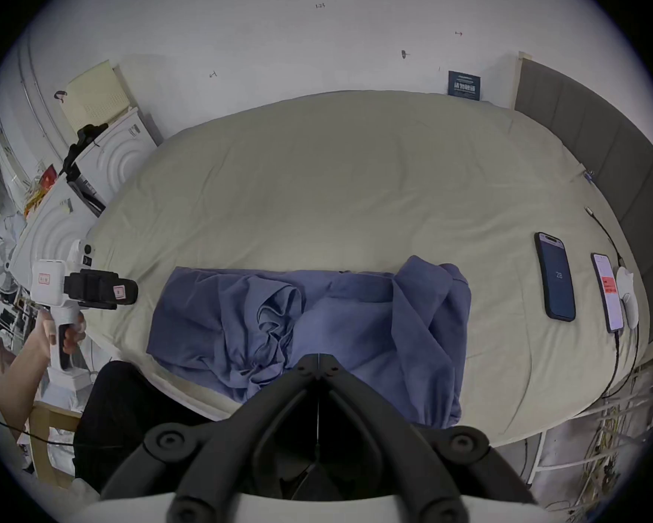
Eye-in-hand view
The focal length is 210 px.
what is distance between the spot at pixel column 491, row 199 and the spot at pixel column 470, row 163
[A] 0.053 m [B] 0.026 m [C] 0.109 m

[C]

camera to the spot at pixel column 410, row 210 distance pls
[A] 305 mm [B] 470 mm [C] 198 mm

[A]

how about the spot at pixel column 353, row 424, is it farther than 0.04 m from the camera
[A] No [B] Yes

[B]

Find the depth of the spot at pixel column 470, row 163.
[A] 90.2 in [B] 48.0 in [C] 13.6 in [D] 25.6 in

[C]

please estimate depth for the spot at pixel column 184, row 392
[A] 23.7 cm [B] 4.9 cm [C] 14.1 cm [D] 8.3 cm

[A]

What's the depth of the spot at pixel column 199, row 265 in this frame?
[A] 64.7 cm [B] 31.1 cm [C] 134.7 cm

[B]

